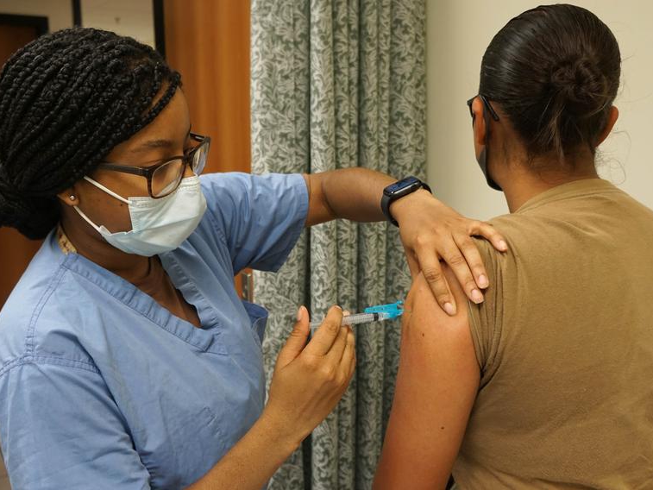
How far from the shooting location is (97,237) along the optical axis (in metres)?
1.04

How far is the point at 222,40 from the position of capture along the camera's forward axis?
7.49 feet

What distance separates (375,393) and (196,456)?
1197 millimetres

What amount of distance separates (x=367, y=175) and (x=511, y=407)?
2.22ft

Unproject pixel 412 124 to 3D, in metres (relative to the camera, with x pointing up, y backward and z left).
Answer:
(0.43, -2.06, -0.31)

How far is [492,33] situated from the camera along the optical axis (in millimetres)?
1811

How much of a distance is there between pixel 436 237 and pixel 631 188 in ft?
2.80

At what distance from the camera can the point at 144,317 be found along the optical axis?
104cm

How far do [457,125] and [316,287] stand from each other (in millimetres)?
740

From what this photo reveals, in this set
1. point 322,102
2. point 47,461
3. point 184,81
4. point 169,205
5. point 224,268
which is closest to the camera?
point 47,461

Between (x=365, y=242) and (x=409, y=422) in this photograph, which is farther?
(x=365, y=242)

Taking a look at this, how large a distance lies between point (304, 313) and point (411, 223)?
0.28 m

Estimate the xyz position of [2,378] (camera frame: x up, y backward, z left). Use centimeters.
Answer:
(-19, -85, 46)

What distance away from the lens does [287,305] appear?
197cm

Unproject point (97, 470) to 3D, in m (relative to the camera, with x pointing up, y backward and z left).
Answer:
(-0.32, -0.84, 0.33)

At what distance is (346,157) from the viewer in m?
1.94

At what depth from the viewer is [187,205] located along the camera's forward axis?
1.06m

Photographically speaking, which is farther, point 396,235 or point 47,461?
point 396,235

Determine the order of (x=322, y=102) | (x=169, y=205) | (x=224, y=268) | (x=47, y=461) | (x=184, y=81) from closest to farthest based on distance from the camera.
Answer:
(x=47, y=461) < (x=169, y=205) < (x=224, y=268) < (x=322, y=102) < (x=184, y=81)

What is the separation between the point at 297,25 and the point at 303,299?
901mm

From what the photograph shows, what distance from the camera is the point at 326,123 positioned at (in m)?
1.86

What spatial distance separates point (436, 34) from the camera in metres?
2.05
